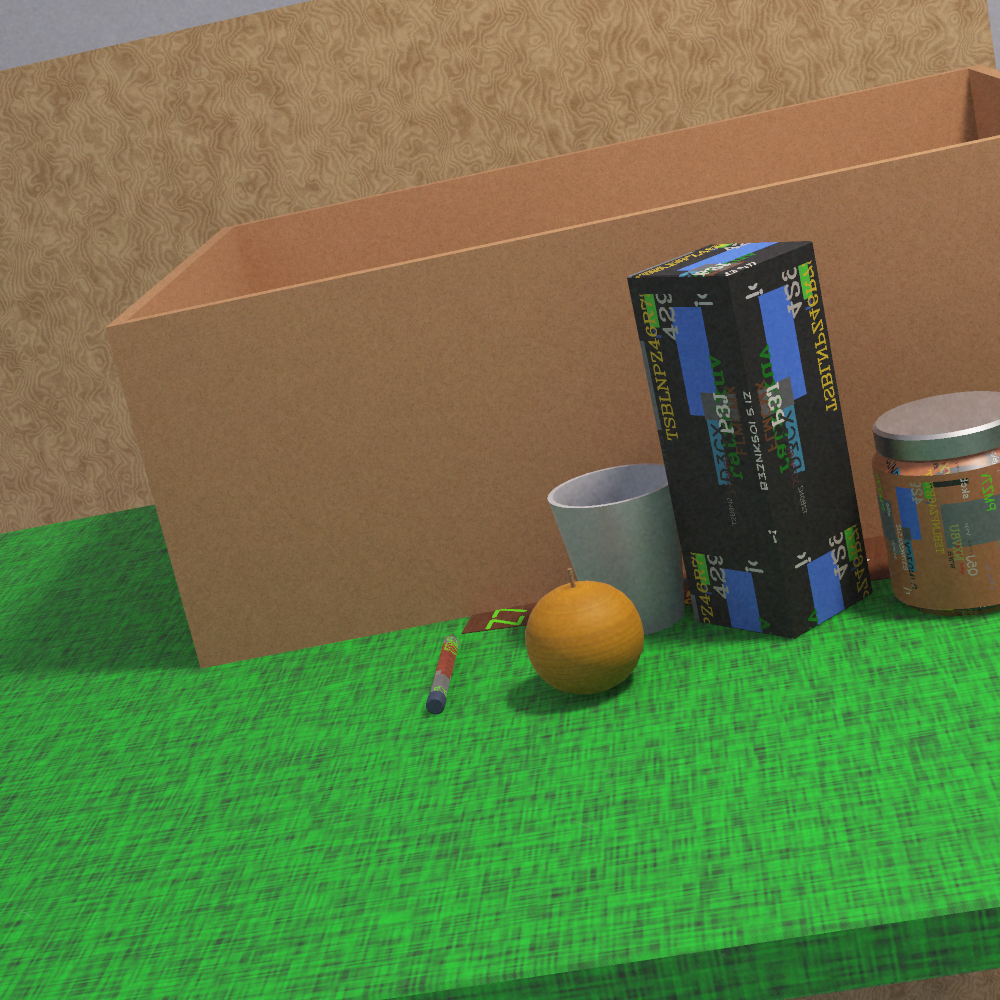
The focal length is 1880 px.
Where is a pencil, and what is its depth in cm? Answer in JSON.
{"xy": [442, 675], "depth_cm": 104.2}
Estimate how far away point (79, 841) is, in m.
0.96
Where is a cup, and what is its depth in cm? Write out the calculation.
Position in the image: (625, 537)
Endpoints: (571, 562), (678, 541)
Apparent size = sqrt((678 - 571)^2 + (562 - 541)^2) = 109 px
True size: about 6.1 cm
Distance from the camera = focal length * true size / apparent size = 1880 * 6.1 / 109 = 105.2 cm
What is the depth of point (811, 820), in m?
0.81
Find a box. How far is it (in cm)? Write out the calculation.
Position in the image: (752, 435)
Endpoints: (717, 244), (786, 637)
Apparent size = sqrt((786 - 717)^2 + (637 - 244)^2) = 399 px
True size: about 21.5 cm
Distance from the camera = focal length * true size / apparent size = 1880 * 21.5 / 399 = 101.3 cm
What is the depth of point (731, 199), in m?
1.08
